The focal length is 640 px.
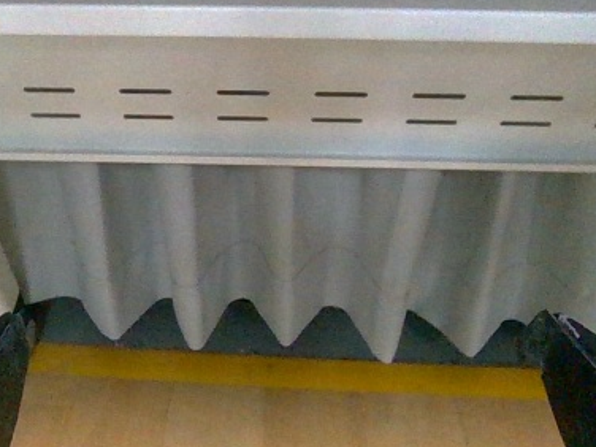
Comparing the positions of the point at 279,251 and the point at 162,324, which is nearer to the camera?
the point at 279,251

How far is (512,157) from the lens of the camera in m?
0.604

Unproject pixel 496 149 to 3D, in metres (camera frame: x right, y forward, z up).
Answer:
(0.178, 0.598, 0.068)

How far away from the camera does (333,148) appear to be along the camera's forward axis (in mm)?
586

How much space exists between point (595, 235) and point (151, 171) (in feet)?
1.576

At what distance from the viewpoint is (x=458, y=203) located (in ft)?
2.447

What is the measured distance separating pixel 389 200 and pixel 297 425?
0.278m

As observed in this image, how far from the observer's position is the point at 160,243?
75.9 cm

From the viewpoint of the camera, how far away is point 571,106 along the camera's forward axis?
0.580 meters

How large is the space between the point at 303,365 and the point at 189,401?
0.149 m

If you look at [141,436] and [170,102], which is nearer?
[170,102]

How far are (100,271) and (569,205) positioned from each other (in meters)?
0.526

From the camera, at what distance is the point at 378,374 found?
0.802 metres

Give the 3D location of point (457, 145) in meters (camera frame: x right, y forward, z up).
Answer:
(0.142, 0.590, 0.072)

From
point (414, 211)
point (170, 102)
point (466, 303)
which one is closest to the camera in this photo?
point (170, 102)

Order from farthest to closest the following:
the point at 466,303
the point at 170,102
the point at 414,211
the point at 466,303
the point at 414,211
the point at 170,102

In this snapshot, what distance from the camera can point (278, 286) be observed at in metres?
0.760

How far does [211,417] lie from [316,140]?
0.359 m

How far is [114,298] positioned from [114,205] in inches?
5.04

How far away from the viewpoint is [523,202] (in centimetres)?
74.6

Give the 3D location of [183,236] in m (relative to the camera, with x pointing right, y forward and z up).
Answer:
(-0.128, 0.696, -0.015)

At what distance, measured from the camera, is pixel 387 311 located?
76.9cm
